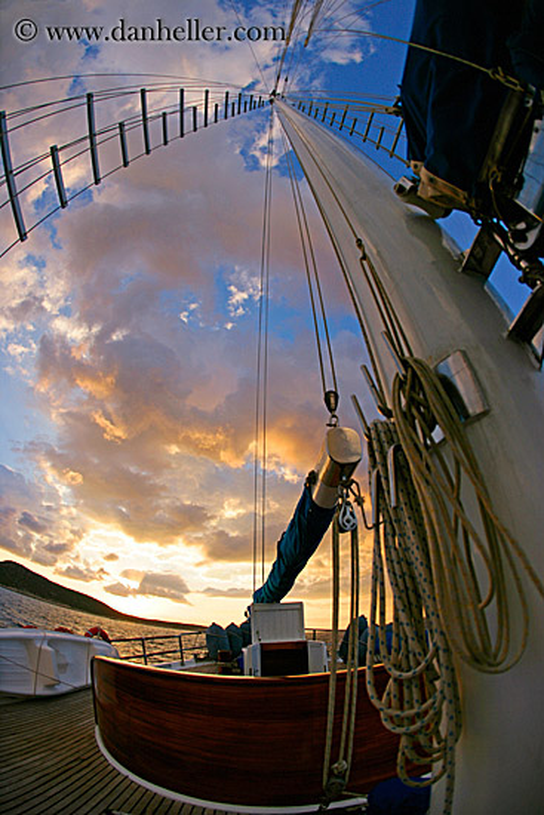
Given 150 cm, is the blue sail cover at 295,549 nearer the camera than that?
no

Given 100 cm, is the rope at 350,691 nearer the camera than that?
no

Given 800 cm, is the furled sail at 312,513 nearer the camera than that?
yes

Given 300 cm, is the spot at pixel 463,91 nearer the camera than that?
yes

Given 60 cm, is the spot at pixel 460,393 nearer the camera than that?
no

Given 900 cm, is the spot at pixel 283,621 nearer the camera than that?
yes

